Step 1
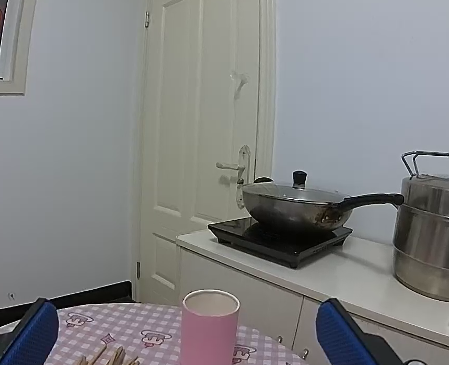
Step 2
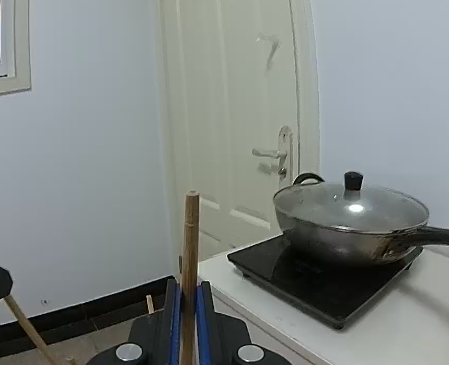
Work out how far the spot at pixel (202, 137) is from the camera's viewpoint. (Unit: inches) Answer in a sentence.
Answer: The camera is separated from the spot at pixel (202, 137) by 56.8 inches.
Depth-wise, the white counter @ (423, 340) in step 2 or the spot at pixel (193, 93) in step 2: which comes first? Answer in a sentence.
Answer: Between the white counter @ (423, 340) in step 2 and the spot at pixel (193, 93) in step 2, the lens is nearest to the white counter @ (423, 340) in step 2.
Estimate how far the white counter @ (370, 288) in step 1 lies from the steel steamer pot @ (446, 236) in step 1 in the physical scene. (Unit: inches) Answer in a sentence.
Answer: The 3D distance between the steel steamer pot @ (446, 236) in step 1 and the white counter @ (370, 288) in step 1 comes to 7.7 inches.
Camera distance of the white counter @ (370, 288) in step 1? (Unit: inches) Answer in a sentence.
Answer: As far as I can tell, the white counter @ (370, 288) in step 1 is 23.7 inches from the camera.
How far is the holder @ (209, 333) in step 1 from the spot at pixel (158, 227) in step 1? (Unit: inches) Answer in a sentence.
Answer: The segment joining the holder @ (209, 333) in step 1 and the spot at pixel (158, 227) in step 1 has a length of 56.1 inches.
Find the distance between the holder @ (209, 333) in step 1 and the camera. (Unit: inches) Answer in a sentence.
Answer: As far as I can tell, the holder @ (209, 333) in step 1 is 15.5 inches from the camera.
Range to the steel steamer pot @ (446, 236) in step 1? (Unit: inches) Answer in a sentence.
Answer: The steel steamer pot @ (446, 236) in step 1 lies at roughly 20.6 inches from the camera.
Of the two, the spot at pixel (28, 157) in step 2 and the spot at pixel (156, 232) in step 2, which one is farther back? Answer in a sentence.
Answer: When the spot at pixel (28, 157) in step 2 and the spot at pixel (156, 232) in step 2 are compared by camera distance, the farther is the spot at pixel (156, 232) in step 2.
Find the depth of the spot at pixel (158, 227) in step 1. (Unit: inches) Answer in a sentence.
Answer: As far as I can tell, the spot at pixel (158, 227) in step 1 is 69.8 inches from the camera.
